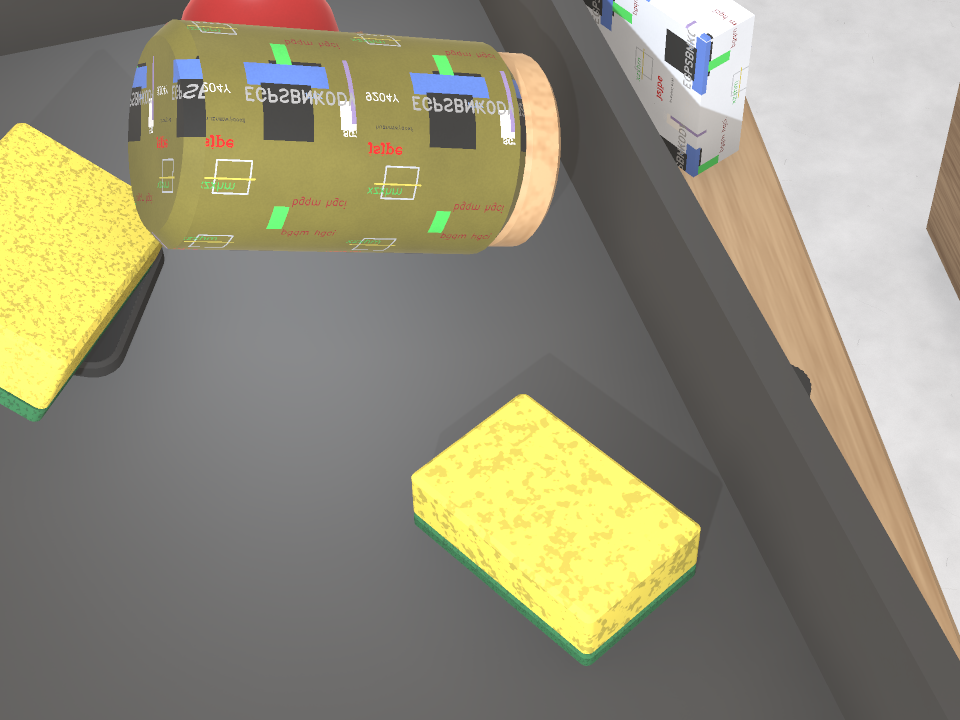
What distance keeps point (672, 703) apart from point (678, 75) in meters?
0.271

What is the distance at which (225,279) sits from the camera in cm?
73.9

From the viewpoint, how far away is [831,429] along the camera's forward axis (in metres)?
0.687

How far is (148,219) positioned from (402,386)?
0.370ft

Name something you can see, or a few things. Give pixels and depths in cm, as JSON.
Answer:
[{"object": "sponge", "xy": [555, 527], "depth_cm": 62.0}, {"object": "box", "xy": [684, 70], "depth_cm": 74.7}]

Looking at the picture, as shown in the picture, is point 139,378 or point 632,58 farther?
point 632,58

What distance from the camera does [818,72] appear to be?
70.36 inches

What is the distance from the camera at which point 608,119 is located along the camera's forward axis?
2.305ft

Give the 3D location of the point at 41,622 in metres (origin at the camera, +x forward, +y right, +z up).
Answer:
(0.631, -0.149, -0.089)

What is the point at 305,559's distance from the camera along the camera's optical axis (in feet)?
2.122

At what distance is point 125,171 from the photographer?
783 millimetres

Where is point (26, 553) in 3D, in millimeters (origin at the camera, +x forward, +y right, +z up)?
(650, -159, -68)

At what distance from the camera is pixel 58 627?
0.629 meters

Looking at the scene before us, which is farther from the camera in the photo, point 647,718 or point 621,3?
point 621,3

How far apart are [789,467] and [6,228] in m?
0.288

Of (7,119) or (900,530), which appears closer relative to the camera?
(900,530)

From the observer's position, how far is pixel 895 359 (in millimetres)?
1537

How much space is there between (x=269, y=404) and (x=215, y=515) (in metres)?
0.054
